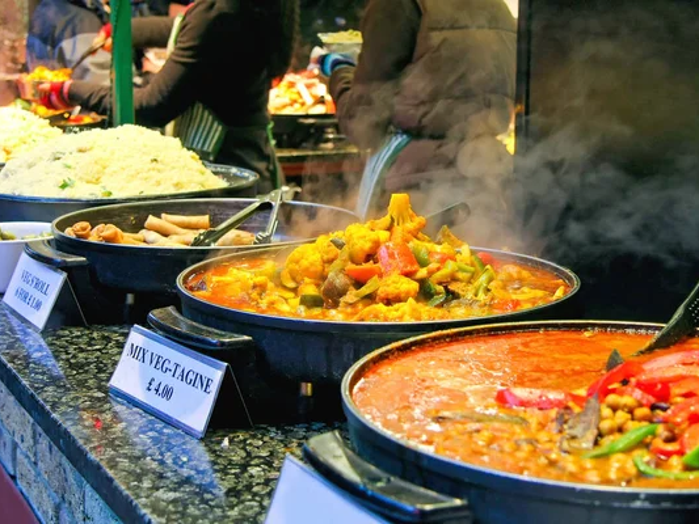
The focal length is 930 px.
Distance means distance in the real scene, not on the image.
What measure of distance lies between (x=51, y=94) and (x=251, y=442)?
400cm

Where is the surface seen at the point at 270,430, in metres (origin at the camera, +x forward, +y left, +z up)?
(1.62, 0.14, -0.29)

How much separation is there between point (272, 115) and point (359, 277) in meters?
5.32

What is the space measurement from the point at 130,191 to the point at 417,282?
136 centimetres

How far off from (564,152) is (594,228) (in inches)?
7.7

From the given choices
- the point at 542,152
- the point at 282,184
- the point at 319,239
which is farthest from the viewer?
the point at 282,184

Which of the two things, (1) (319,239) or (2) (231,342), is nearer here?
(2) (231,342)

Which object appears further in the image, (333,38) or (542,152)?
(333,38)

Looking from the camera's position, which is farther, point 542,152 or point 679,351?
point 542,152

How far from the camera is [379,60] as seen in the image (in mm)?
4046

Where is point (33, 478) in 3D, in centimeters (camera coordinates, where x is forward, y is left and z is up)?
(215, 73, -50)

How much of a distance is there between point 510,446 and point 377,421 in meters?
0.17

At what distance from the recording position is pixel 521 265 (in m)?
1.93

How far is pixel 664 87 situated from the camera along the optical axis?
80.5 inches

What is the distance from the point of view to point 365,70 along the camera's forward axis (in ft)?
13.6

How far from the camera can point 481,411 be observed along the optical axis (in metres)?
1.13

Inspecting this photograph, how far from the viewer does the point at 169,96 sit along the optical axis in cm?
473

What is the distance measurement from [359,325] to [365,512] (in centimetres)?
49

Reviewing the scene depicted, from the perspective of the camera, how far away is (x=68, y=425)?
65.3 inches

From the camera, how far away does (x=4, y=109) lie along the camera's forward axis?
422 centimetres

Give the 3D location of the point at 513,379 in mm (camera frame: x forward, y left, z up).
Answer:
(1248, -218, -156)

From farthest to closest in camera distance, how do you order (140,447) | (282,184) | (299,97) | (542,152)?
(299,97), (282,184), (542,152), (140,447)

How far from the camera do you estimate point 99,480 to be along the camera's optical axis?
1.49m
